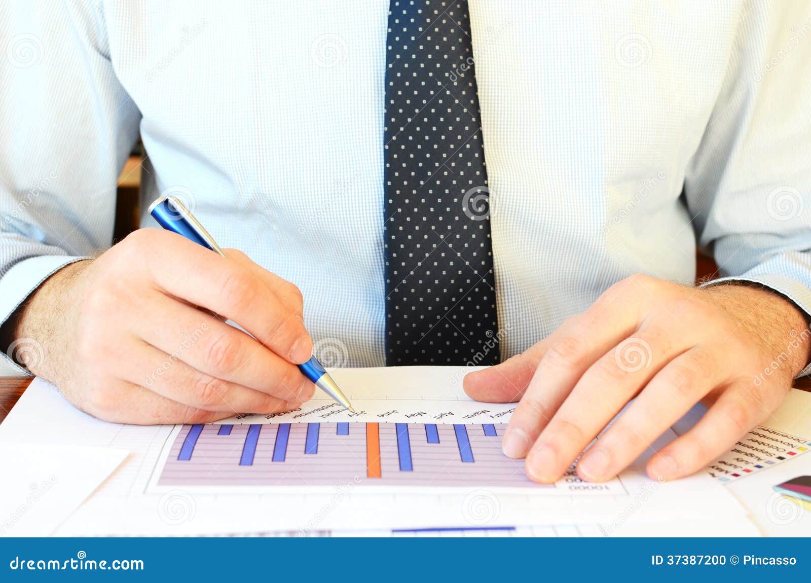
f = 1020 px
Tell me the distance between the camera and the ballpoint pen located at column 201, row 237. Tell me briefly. Close to 406 mm.
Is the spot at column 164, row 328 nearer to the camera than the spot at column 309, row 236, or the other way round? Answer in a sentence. The spot at column 164, row 328 is closer to the camera.
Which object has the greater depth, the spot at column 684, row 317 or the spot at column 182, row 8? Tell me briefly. The spot at column 182, row 8 is the farther one.
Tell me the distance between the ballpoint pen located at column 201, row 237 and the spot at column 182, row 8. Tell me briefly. 164 mm
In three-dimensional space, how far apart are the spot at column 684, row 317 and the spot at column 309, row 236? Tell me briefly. My estimate is 202 mm.
